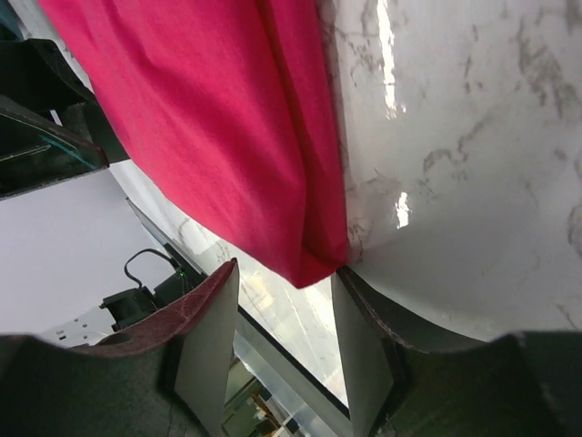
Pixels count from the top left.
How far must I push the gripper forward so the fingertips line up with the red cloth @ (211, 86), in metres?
~0.009 m

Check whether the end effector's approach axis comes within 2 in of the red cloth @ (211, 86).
No

